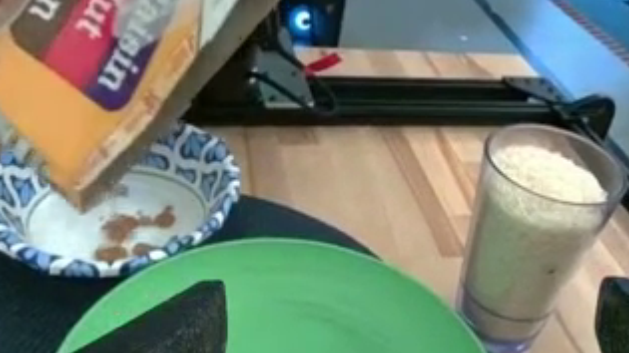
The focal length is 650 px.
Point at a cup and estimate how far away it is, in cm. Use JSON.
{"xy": [544, 206], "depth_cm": 36.3}
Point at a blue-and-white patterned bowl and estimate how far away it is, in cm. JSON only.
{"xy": [180, 184], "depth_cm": 52.9}
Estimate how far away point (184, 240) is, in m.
0.43
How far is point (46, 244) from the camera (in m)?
0.46
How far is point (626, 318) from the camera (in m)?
0.10
